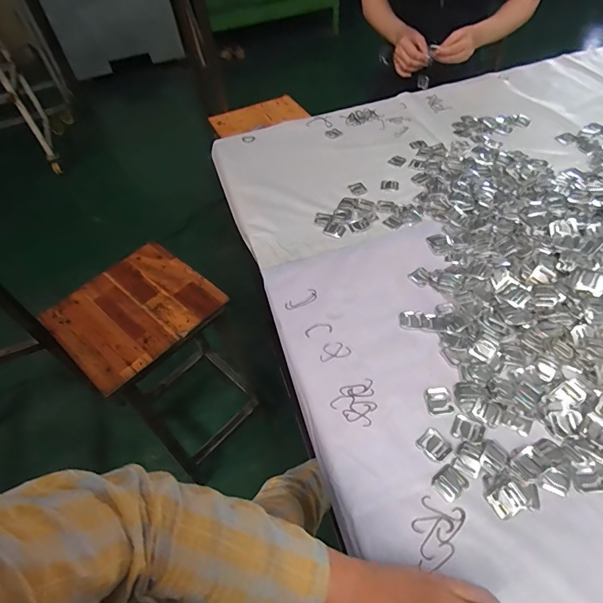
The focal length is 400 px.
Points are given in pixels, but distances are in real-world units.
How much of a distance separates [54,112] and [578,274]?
2.790 m

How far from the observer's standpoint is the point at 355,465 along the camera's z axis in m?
0.474

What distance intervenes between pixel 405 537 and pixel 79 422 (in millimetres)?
1324

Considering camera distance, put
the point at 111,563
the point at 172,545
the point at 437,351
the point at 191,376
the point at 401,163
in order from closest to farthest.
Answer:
the point at 111,563
the point at 172,545
the point at 437,351
the point at 401,163
the point at 191,376

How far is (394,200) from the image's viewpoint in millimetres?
756

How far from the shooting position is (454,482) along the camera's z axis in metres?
0.450

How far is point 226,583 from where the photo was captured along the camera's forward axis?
0.331m

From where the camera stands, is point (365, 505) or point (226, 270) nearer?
point (365, 505)

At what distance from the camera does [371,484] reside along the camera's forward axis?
1.501 ft

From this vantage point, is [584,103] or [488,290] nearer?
[488,290]

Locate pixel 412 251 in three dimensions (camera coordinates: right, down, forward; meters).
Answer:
(0.185, -0.083, 0.671)

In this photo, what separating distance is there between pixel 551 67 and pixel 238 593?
129.7 cm

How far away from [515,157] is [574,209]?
0.225 metres

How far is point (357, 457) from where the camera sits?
0.479 metres

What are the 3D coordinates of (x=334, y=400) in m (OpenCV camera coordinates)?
(0.042, 0.128, 0.519)

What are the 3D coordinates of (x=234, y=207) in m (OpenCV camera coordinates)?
(-0.131, -0.184, 0.783)

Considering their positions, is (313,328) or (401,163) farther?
(401,163)

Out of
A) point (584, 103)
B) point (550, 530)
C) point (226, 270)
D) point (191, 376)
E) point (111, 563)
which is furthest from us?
point (226, 270)

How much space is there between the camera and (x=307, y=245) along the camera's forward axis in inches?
27.46

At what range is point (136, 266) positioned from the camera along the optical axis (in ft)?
3.056

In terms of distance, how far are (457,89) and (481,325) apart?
715 millimetres

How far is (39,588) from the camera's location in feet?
0.771

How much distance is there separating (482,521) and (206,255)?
1840 millimetres
